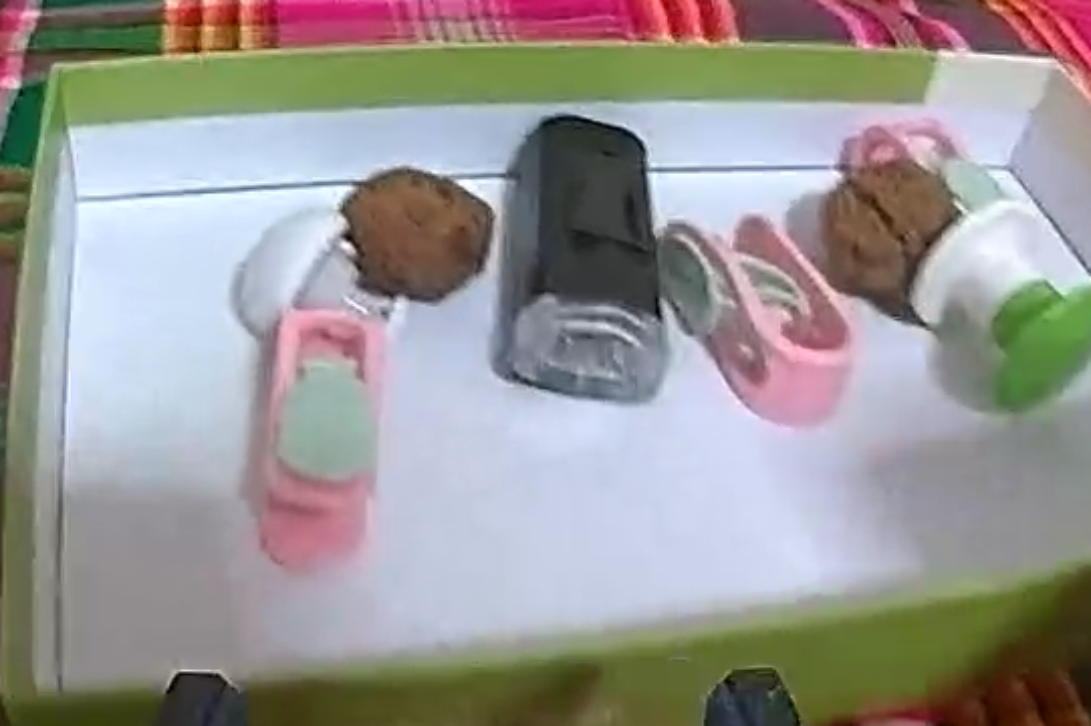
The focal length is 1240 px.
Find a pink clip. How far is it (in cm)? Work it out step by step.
Pixel: (759, 303)
Edge pixels: (692, 224), (835, 405)
Size in the image = sqrt((835 - 692)^2 + (405 - 224)^2) = 231 px
Physical size ≈ 4.6 cm
Distance = focal length * physical size / size in the image = 1240 * 4.6 / 231 = 24.7 cm
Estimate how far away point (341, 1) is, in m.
0.33
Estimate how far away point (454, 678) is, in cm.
15.2
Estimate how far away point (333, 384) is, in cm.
19.9
